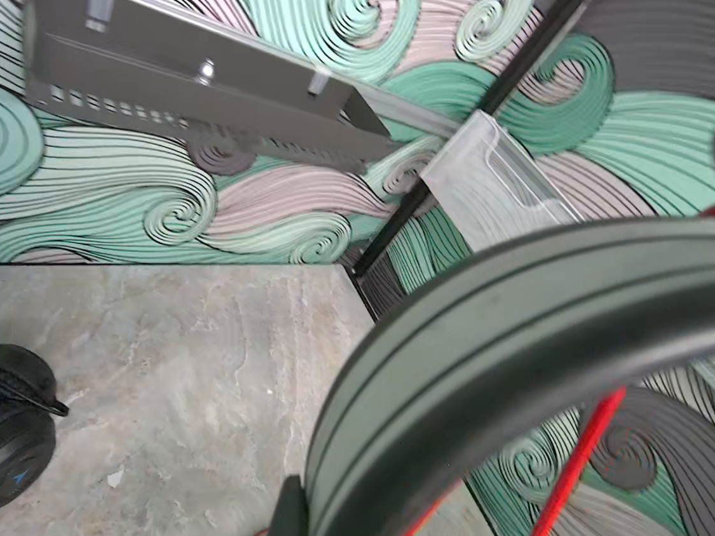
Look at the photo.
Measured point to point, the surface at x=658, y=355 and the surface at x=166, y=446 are 60.0 centimeters apart.
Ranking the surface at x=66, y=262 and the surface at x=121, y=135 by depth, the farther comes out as the surface at x=66, y=262.
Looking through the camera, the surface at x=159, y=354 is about 61.0 centimeters away.
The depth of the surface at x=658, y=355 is 5.4 centimeters.
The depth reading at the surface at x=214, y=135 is 42.7 centimeters.
